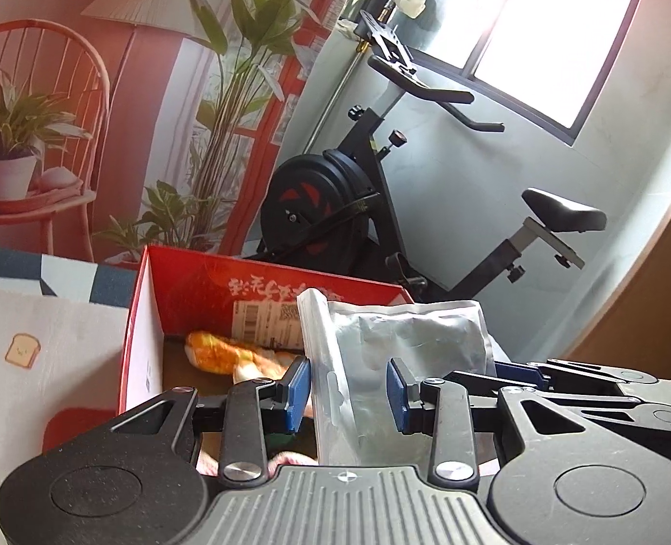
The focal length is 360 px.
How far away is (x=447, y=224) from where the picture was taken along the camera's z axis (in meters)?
1.26

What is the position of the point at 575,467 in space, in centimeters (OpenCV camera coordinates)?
(4.7, 3.8, 5.1)

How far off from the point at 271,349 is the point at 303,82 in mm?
742

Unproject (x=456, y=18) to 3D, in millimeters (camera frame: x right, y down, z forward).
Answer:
(518, -1124, 1222)

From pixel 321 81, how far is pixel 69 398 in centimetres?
139.0

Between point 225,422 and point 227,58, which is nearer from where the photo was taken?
point 225,422

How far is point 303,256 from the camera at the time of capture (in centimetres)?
132.7

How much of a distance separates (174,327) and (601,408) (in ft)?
1.31

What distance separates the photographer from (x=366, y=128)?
1086 mm

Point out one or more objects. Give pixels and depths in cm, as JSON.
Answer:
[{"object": "orange soft toy", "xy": [220, 352], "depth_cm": 32.7}, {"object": "red box", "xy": [278, 287], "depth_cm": 39.3}, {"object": "exercise bike", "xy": [323, 202], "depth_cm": 121.9}]

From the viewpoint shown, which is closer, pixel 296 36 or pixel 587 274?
pixel 296 36

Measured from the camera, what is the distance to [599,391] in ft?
0.57

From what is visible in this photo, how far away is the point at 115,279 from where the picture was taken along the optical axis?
0.44 m

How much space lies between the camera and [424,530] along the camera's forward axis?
0.04m

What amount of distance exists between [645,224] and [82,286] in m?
1.09

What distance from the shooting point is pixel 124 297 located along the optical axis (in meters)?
0.42

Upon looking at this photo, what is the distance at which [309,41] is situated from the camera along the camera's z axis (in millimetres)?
780

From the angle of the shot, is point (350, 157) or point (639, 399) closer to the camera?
point (639, 399)
